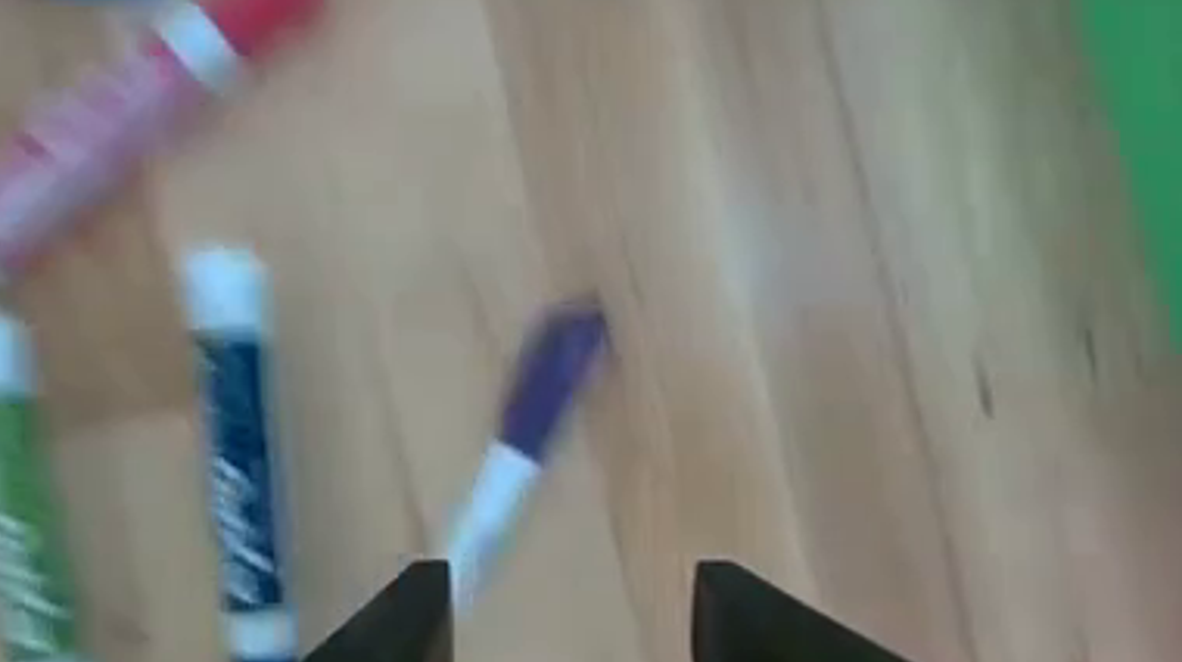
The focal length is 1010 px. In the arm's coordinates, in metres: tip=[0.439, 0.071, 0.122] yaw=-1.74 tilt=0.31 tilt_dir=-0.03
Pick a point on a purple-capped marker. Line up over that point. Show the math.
Purple-capped marker: at (521, 433)
Going straight down, the gripper lands at: (545, 471)
Error right in the image ≈ -0.006 m
Error up in the image ≈ 0.010 m
Image right, in the arm's axes = (cos(yaw), sin(yaw)) = (cos(-1.74), sin(-1.74)) = (-0.168, -0.986)
Image up, in the arm's axes = (-sin(yaw), cos(yaw)) = (0.986, -0.168)
Move = error right × image right + error up × image up = -0.006 × (-0.168, -0.986) + 0.010 × (0.986, -0.168) = (0.011, 0.004) m
Target = tip + move = (0.439, 0.071) + (0.011, 0.004) = (0.450, 0.075) m
Length of the move = √(0.011² + 0.004²) = 0.012 m
Lined up to begin with (within 0.02 m)? 0.012 < 0.02, so yes
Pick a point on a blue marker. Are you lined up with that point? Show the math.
Blue marker: at (234, 464)
Going straight down, the gripper lands at: (545, 471)
Error right in the image ≈ -0.071 m
Error up in the image ≈ 0.003 m
Image right, in the arm's axes = (cos(yaw), sin(yaw)) = (cos(-1.74), sin(-1.74)) = (-0.168, -0.986)
Image up, in the arm's axes = (-sin(yaw), cos(yaw)) = (0.986, -0.168)
Move = error right × image right + error up × image up = -0.071 × (-0.168, -0.986) + 0.003 × (0.986, -0.168) = (0.015, 0.070) m
Target = tip + move = (0.439, 0.071) + (0.015, 0.070) = (0.454, 0.141) m
Length of the move = √(0.015² + 0.070²) = 0.072 m
Lined up (within 0.02 m)? 0.072 ≥ 0.02, so no
